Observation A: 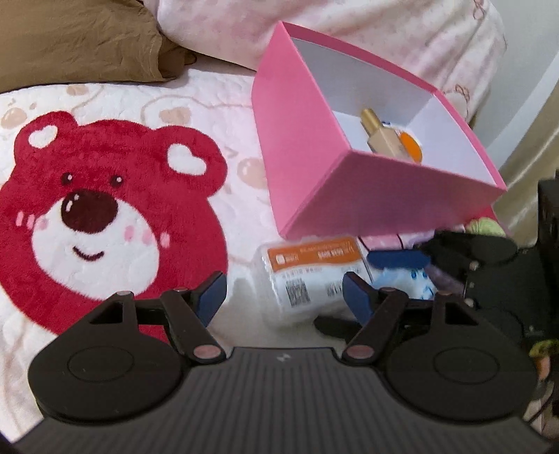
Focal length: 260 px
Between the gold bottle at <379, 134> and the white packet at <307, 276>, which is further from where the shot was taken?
The gold bottle
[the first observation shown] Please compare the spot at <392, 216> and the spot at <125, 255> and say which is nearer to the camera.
The spot at <125, 255>
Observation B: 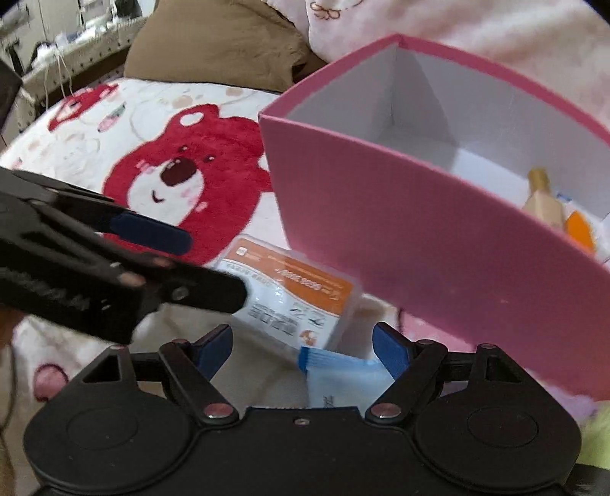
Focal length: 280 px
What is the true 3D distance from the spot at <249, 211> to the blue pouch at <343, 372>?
About 15.1 centimetres
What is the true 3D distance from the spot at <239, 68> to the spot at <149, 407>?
About 41.7 centimetres
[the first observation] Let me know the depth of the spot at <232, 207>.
About 21.9 centimetres
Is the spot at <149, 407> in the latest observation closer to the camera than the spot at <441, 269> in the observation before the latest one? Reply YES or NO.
YES
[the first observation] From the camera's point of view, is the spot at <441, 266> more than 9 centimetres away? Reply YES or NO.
YES
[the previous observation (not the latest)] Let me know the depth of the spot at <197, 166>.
About 22.6 centimetres
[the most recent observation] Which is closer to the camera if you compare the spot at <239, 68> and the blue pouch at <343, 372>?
The blue pouch at <343, 372>
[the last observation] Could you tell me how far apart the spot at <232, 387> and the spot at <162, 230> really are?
About 10.2 centimetres
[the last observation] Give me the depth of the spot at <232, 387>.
About 15.4 centimetres
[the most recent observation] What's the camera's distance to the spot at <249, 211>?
About 22.6 centimetres
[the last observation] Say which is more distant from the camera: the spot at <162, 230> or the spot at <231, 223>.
The spot at <231, 223>
